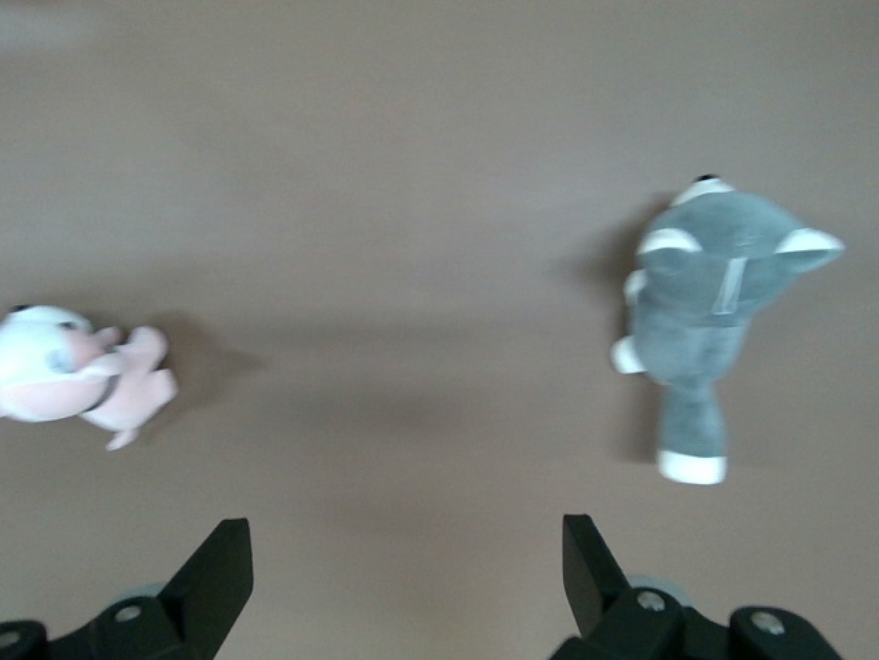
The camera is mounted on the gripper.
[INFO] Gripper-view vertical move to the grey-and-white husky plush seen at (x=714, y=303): up
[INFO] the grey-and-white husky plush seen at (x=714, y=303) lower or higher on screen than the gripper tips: higher
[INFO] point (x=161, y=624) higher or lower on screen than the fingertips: lower
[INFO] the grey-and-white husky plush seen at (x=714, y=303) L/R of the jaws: right
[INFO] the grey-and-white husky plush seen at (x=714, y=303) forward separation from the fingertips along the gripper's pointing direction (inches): 10.5
